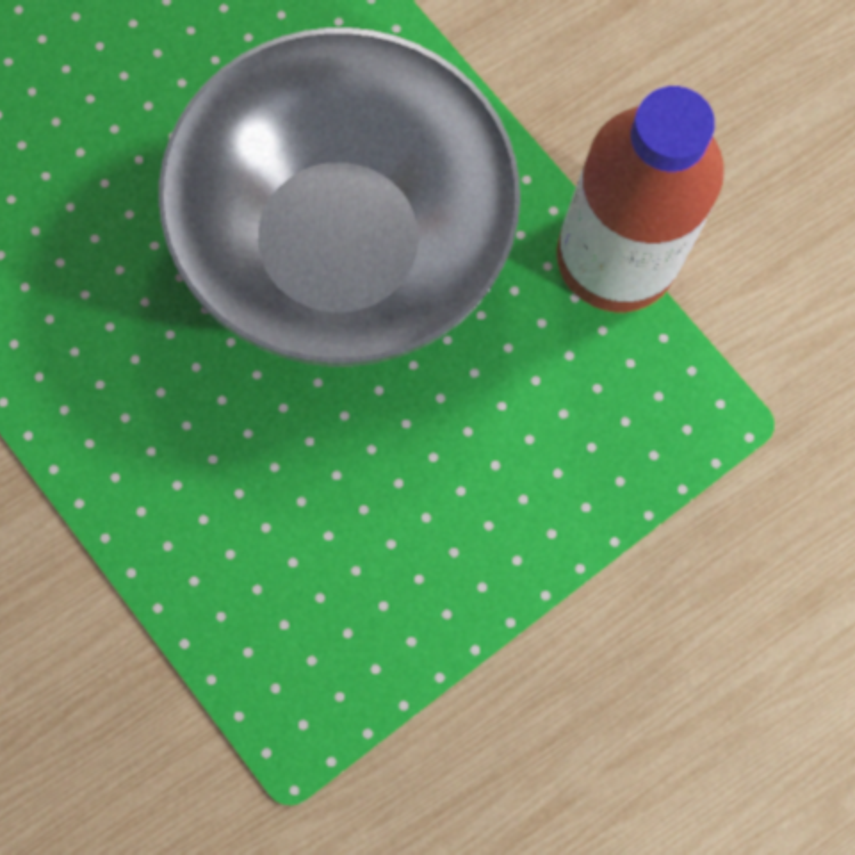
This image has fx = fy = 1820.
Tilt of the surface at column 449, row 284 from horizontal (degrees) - 44 degrees
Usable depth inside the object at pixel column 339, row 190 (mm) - 51 mm
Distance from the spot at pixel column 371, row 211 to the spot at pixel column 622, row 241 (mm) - 133 mm
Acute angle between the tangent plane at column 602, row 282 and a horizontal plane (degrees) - 90 degrees
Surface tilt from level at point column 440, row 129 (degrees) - 50 degrees
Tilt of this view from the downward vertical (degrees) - 16 degrees
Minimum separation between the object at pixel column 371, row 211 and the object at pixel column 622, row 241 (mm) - 22 mm
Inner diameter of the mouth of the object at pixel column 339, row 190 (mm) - 149 mm
